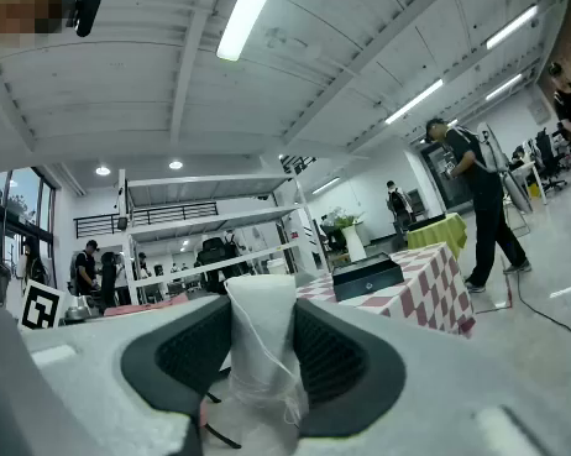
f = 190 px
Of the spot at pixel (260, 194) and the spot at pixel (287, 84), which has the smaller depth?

the spot at pixel (287, 84)

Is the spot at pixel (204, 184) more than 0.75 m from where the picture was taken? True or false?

true

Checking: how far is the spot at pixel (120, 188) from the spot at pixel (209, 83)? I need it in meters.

1.5 m

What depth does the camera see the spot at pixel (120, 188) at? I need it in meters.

1.2 m

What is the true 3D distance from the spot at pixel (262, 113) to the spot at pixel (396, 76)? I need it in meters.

2.3 m

